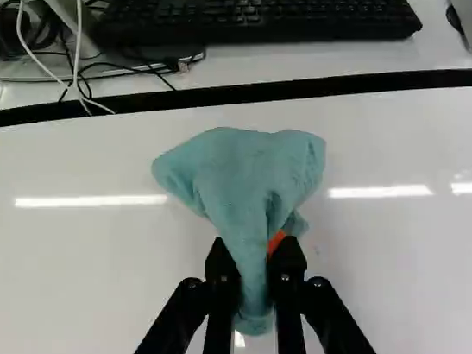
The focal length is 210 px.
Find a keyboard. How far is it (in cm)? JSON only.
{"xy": [254, 13], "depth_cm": 27.0}
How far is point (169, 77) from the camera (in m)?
0.282
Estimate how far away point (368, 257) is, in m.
0.198
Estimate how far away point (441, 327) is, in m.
0.175
